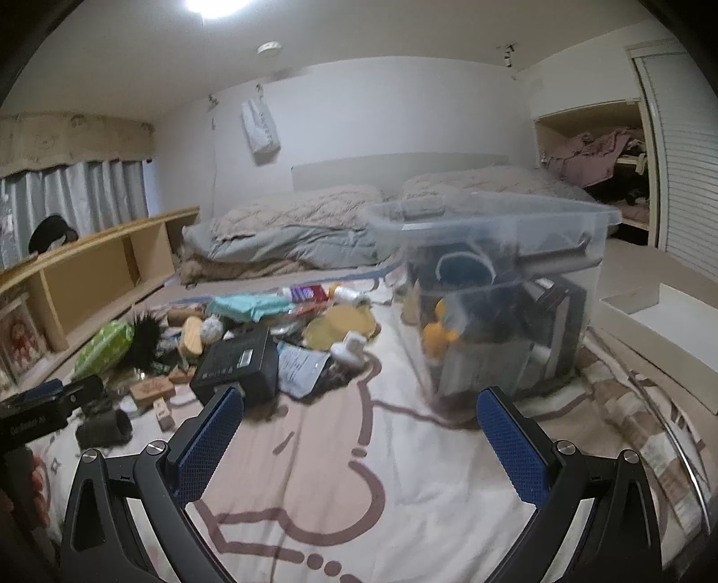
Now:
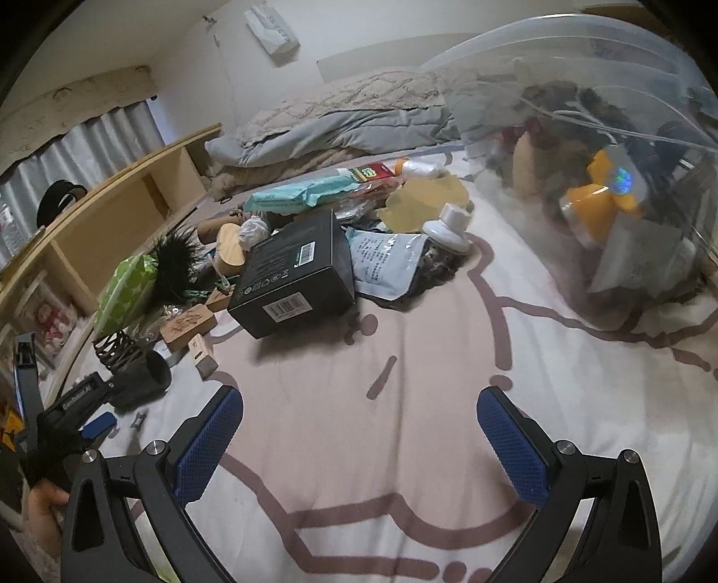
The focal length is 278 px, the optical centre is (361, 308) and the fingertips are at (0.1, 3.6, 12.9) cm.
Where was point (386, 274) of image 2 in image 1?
[299, 379]
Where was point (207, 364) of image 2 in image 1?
[167, 421]
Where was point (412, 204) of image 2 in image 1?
[328, 327]
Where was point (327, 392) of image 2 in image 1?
[248, 448]
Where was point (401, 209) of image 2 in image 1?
[320, 331]
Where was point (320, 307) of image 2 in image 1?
[252, 396]
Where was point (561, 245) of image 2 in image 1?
[424, 363]
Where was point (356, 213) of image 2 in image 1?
[288, 330]
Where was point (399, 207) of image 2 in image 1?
[319, 329]
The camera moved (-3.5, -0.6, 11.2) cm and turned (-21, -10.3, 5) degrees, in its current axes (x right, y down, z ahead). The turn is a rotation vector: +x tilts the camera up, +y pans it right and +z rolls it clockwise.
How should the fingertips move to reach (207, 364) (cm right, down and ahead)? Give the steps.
Match in image 1: (167, 421)
Lens distortion: too large to triangulate
Depth: about 23.8 cm
Right of the camera: about -15.2 cm
Down from the camera: about 5.5 cm
Offset = (right, down, depth) - fingertips = (-15.2, 5.5, 23.8) - (0.1, 3.6, 12.9) = (-15.3, 1.9, 10.9) cm
Is that point where the fingertips would close? no
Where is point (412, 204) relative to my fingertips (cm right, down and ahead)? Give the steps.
Match in image 1: (328, 327)
Lens distortion: too large to triangulate
Depth: about 29.3 cm
Right of the camera: about 5.7 cm
Down from the camera: about -11.8 cm
Offset = (right, down, depth) - fingertips = (5.7, -11.8, 29.3) - (0.1, 3.6, 12.9) = (5.6, -15.4, 16.4) cm
Is that point where the fingertips would close? no
